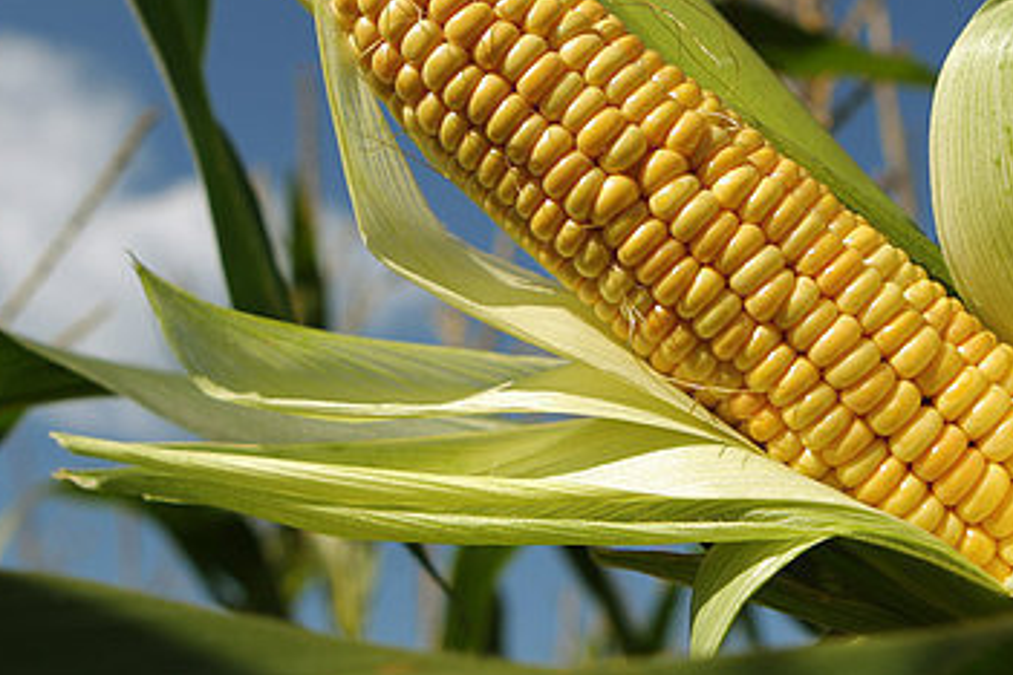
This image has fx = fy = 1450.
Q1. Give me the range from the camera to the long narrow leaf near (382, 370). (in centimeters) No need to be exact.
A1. approximately 29 cm

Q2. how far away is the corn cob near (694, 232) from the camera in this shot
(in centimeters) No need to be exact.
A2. approximately 28 cm

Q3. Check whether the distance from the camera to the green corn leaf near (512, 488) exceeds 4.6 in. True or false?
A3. true

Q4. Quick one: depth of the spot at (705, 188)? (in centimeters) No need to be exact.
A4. approximately 28 cm

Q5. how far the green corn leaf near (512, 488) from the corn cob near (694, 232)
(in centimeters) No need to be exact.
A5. approximately 7 cm

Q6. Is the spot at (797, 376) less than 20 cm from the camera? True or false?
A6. false

